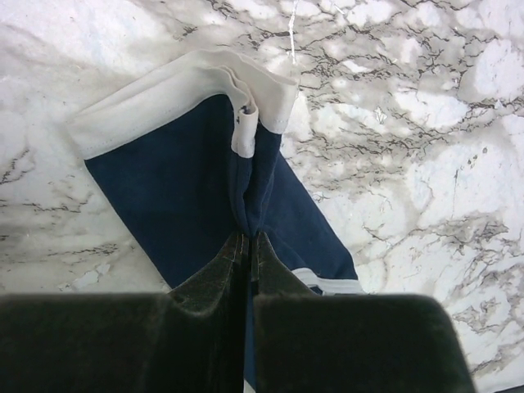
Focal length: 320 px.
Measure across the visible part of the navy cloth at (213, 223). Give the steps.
Physical span ≈ 9.4 cm
Opposite edges: (151, 260), (295, 176)
Span in pixels = sqrt((295 - 151)^2 + (260 - 176)^2) = 167 px
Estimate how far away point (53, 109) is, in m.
0.142
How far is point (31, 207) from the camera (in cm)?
14.8
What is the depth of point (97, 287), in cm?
17.0
